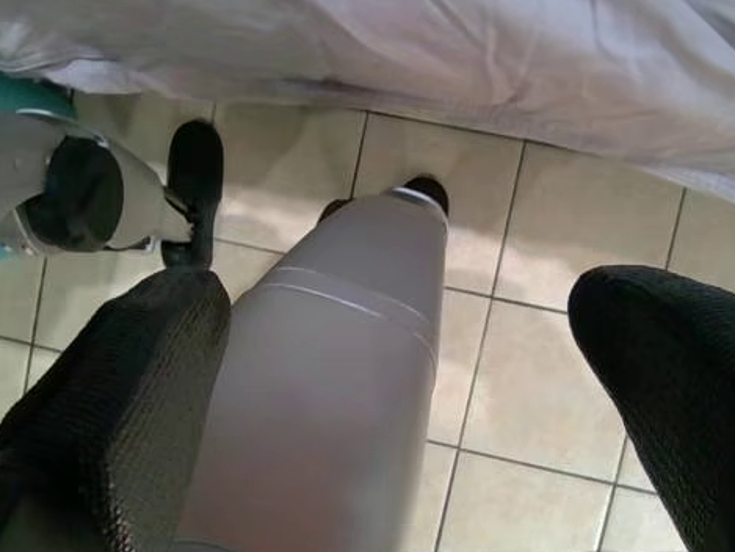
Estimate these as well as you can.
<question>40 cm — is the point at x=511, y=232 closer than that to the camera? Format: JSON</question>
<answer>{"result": false}</answer>
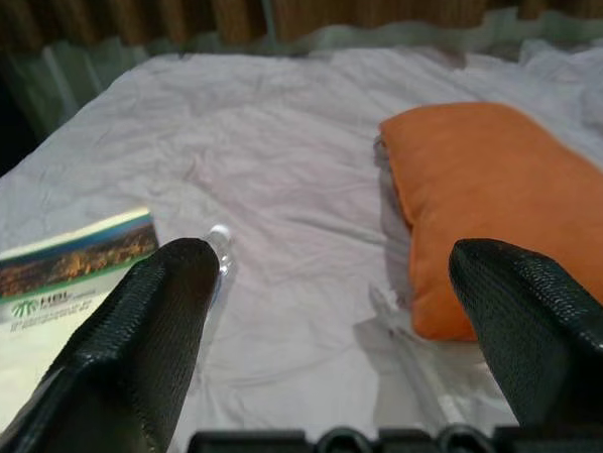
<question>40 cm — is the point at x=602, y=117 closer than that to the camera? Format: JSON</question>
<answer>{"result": false}</answer>
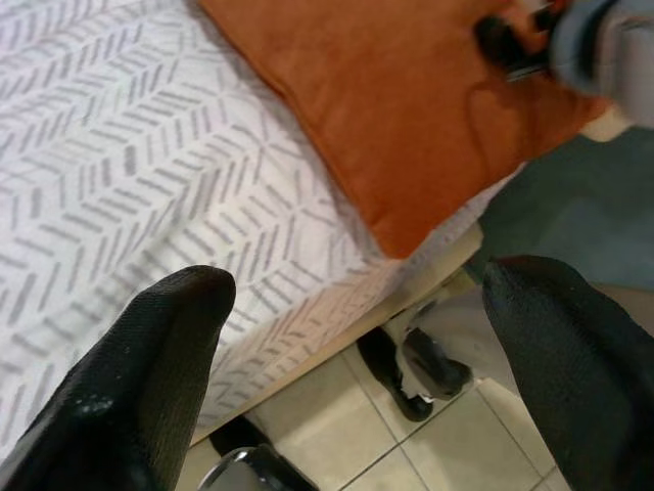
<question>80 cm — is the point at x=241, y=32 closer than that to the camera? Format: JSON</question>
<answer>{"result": true}</answer>
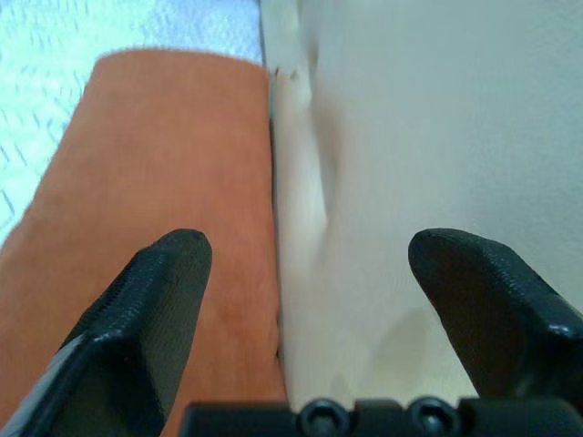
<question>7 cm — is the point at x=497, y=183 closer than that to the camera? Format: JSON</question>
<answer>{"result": false}</answer>
